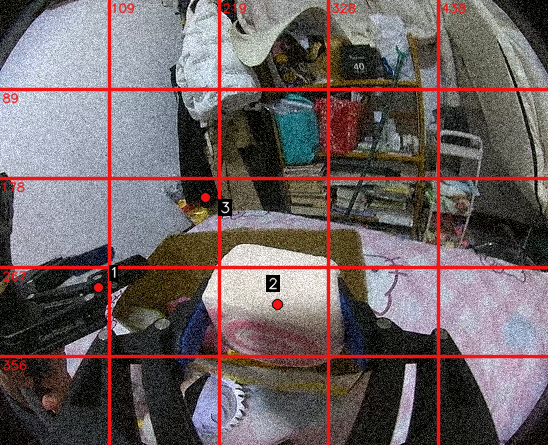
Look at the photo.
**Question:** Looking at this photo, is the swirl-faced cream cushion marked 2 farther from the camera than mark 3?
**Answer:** no

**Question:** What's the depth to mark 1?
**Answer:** ~9.9 centimeters

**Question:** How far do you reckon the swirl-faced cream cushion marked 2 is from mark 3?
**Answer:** ~105.8 centimeters

